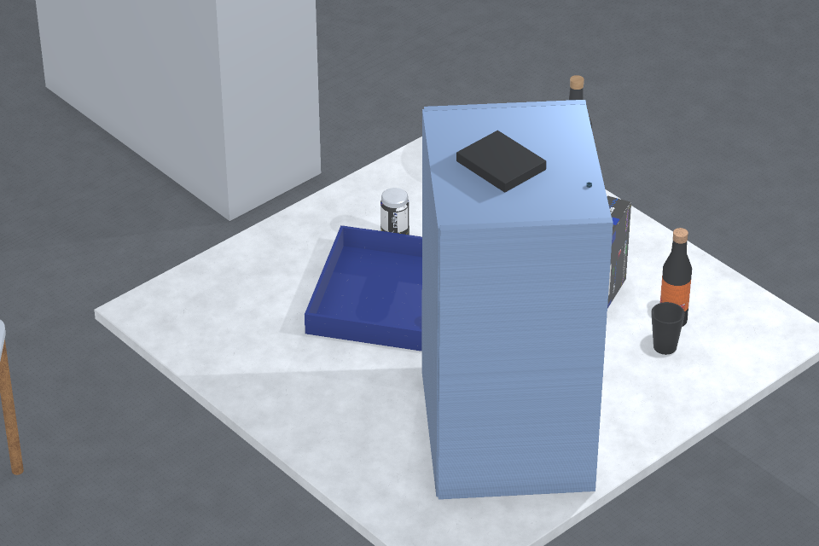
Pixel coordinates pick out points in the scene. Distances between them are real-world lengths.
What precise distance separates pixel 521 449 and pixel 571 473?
121mm

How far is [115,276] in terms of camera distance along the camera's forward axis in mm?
6234

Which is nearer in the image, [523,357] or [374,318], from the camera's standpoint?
[523,357]

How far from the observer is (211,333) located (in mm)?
4972

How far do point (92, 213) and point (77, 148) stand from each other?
310mm

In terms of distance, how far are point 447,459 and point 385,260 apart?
29.36 inches

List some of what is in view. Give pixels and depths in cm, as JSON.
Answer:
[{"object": "bin", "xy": [370, 290], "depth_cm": 507.7}, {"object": "box", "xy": [501, 161], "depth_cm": 429.9}]

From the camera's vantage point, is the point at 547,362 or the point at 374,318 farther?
the point at 374,318

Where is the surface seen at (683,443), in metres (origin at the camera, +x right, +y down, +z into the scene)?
(0.541, 0.336, 4.717)

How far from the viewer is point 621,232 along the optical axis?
195.63 inches

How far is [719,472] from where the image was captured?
5.66 m

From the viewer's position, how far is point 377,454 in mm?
4689

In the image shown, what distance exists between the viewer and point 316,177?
6570 millimetres

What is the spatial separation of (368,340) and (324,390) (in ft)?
0.56

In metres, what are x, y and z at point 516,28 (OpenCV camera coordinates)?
(0.320, -0.730, 7.143)

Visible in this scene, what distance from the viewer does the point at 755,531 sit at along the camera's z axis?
5.51 m

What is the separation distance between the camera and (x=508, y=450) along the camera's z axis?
4523mm

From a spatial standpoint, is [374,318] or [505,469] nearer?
[505,469]
